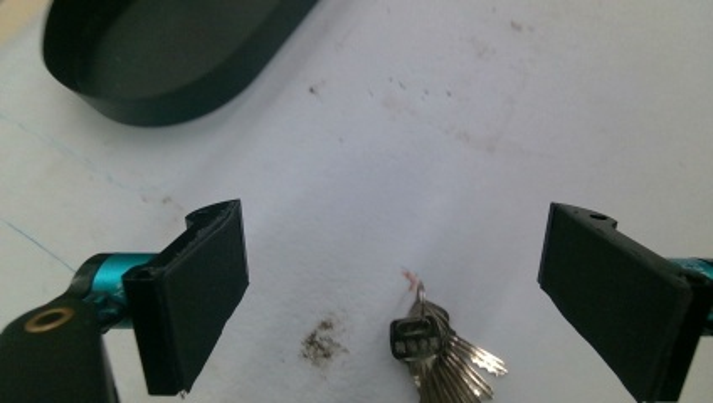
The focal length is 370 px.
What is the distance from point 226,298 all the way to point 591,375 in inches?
6.84

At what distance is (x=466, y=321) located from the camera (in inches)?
7.18

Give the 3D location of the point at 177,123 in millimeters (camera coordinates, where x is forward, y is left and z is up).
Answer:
(239, 118, 52)

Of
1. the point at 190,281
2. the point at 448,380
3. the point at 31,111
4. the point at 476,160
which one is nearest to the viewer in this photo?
the point at 190,281

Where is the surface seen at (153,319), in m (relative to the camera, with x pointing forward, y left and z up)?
(0.065, 0.036, -0.021)

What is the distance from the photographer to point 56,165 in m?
0.234

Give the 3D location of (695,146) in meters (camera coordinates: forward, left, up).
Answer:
(0.211, -0.197, 0.032)

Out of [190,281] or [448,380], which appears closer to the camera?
[190,281]

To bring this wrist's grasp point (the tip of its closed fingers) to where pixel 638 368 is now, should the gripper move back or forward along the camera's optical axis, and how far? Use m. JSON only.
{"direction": "back", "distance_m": 0.046}

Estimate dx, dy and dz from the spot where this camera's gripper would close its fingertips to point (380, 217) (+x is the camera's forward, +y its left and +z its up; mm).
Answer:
(93, -4, -1)

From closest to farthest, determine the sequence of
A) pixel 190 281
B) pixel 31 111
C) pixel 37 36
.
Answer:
pixel 190 281 → pixel 31 111 → pixel 37 36

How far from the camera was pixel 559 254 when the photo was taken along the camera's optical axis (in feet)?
0.303

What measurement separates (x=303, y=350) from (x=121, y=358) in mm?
94

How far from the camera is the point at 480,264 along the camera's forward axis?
193 millimetres

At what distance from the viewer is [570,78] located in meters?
0.234

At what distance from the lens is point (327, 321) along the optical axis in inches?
7.36

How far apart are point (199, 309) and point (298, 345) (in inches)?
4.69

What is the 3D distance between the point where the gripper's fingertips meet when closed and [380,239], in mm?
89

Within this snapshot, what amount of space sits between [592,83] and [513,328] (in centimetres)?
16.6

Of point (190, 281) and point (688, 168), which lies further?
point (688, 168)

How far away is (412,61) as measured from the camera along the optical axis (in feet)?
0.812

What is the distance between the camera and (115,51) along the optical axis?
268mm

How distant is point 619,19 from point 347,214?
0.234 metres

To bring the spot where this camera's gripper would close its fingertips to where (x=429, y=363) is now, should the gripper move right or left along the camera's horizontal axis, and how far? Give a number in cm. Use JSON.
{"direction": "right", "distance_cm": 2.5}

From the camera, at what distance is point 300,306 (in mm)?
191

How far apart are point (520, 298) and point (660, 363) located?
0.128 meters

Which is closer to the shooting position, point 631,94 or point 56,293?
point 56,293
